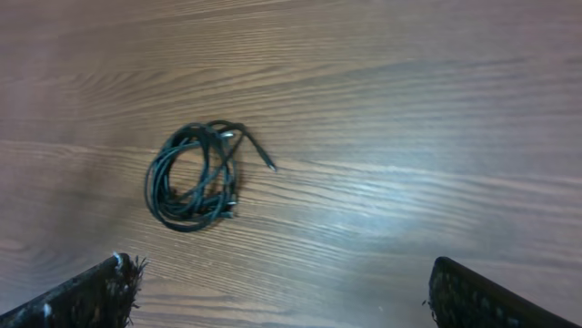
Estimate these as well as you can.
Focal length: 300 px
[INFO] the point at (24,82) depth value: 543 millimetres
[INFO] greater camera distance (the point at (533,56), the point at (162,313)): the point at (162,313)
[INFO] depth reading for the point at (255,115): 373 millimetres
